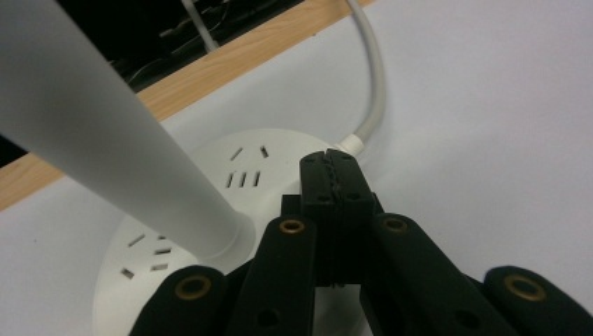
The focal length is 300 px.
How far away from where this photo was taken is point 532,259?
0.352 ft

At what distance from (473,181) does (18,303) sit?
23.5 centimetres

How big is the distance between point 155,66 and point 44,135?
169.3 centimetres

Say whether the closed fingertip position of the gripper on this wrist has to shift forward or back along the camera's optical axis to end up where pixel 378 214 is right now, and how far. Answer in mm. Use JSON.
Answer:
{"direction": "back", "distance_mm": 35}

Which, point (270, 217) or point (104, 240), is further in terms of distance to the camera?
point (104, 240)

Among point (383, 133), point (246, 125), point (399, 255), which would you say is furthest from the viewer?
point (246, 125)

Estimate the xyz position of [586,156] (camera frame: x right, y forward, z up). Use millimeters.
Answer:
(120, 123, 5)

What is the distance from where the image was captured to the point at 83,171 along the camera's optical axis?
2.47 inches

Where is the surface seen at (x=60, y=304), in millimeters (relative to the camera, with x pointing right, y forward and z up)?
(-119, 153, -70)

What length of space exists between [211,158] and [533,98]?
157mm

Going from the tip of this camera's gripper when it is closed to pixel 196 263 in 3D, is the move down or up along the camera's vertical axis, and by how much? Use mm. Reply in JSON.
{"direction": "down", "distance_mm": 24}

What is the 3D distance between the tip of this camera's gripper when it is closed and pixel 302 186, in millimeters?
30

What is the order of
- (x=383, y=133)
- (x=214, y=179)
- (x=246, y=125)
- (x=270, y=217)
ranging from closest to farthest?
(x=270, y=217), (x=214, y=179), (x=383, y=133), (x=246, y=125)

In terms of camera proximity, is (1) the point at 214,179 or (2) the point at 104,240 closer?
(1) the point at 214,179

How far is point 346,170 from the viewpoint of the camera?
0.091 meters

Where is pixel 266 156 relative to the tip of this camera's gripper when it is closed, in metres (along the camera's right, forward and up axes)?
(-0.023, 0.022, 0.012)

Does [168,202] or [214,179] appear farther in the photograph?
[214,179]

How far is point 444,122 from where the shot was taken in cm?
15.2

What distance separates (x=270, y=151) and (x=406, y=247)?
8.0 centimetres

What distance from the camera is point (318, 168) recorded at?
0.305 feet

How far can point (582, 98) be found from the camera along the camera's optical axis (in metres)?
0.139

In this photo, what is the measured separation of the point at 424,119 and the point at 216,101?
0.139 meters

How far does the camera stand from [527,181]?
0.406 ft

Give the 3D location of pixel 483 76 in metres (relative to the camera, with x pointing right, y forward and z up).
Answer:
(0.102, 0.162, 0.049)

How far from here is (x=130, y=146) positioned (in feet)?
0.211

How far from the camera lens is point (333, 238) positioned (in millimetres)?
78

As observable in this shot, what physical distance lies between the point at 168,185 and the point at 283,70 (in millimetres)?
159
